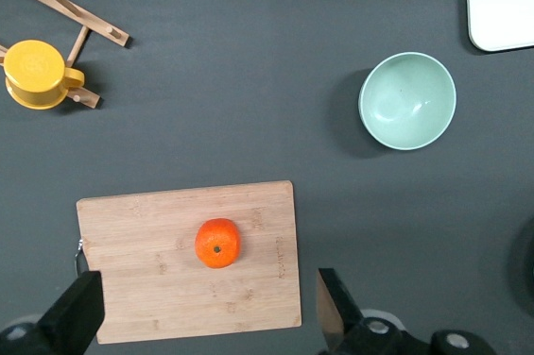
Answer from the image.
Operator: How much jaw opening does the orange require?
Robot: 6.5cm
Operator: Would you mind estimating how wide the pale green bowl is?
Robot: 13.1cm
